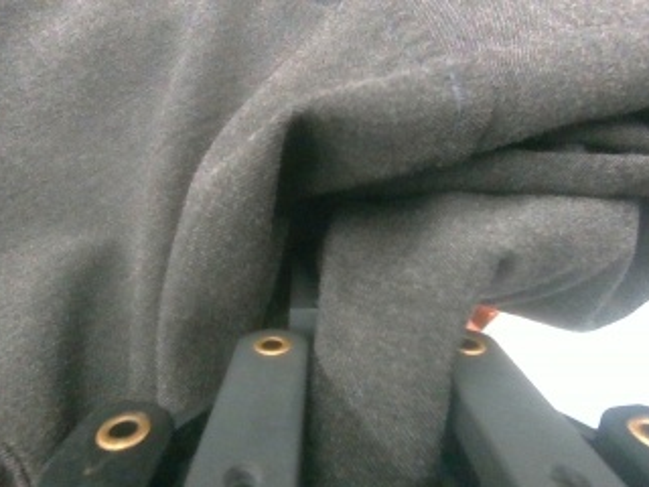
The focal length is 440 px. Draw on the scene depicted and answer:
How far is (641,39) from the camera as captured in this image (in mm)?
74

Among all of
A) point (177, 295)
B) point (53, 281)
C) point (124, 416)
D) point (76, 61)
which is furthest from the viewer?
point (76, 61)

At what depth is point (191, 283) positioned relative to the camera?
81 mm

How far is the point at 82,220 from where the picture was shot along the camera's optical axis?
14.7 cm

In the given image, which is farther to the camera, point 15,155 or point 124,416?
point 15,155

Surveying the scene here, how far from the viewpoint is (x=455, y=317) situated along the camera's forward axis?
0.233 ft

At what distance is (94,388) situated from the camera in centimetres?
12.1

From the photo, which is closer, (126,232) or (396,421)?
(396,421)

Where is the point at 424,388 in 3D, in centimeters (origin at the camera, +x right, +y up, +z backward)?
(1.5, -2.2, -6.8)

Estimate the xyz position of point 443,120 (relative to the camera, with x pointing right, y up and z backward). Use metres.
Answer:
(0.019, 0.019, -0.071)

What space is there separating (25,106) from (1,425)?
0.387ft

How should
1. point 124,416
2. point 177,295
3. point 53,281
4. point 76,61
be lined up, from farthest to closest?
point 76,61
point 53,281
point 177,295
point 124,416

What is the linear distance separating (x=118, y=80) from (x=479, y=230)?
0.152 metres

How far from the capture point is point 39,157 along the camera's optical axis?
157 millimetres

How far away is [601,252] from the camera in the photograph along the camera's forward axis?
8.0 cm

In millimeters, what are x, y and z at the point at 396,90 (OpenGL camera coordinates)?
(12, 25, -72)

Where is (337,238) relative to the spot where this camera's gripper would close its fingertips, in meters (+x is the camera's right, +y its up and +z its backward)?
(-0.002, 0.007, 0.030)

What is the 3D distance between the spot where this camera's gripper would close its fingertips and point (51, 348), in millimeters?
83

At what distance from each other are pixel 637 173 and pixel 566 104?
2.0cm

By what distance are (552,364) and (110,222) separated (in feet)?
1.033

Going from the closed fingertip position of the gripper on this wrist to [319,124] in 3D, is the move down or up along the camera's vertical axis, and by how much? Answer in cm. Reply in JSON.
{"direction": "up", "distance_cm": 2.6}

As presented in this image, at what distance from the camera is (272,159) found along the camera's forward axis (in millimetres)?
75

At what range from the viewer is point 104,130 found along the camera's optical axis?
0.161 metres

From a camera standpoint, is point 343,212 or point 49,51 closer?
point 343,212

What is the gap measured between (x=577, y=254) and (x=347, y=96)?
0.160ft

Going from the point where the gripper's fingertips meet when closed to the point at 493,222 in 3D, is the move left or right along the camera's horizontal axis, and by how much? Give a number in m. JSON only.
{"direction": "right", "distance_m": 0.025}
